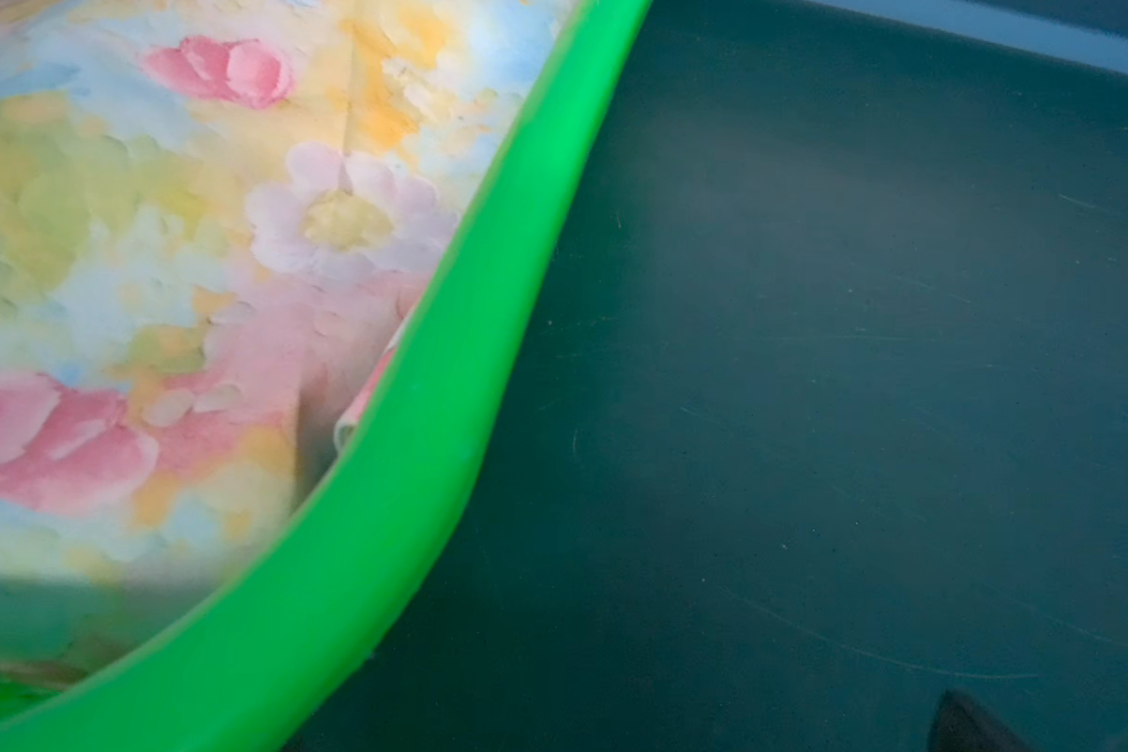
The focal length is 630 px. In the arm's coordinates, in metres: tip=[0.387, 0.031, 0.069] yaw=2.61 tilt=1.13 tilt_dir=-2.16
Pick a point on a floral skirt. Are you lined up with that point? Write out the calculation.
Floral skirt: at (115, 182)
Where the gripper would land, going straight down: (589, 739)
Offset right in the picture ≈ -0.106 m
Offset up in the picture ≈ 0.085 m
Picture right, in the arm's axes = (cos(yaw), sin(yaw)) = (cos(2.61), sin(2.61)) = (-0.862, 0.507)
Picture up, in the arm's axes = (-sin(yaw), cos(yaw)) = (-0.507, -0.862)
Move = offset right * picture right + offset up * picture up = -0.106 * (-0.862, 0.507) + 0.085 * (-0.507, -0.862) = (0.048, -0.127) m
Target = tip + move = (0.387, 0.031) + (0.048, -0.127) = (0.435, -0.096) m
Length of the move = sqrt(0.048^2 + (-0.127)^2) = 0.136 m
Lined up (within 0.02 m)? 0.136 >= 0.02, so no
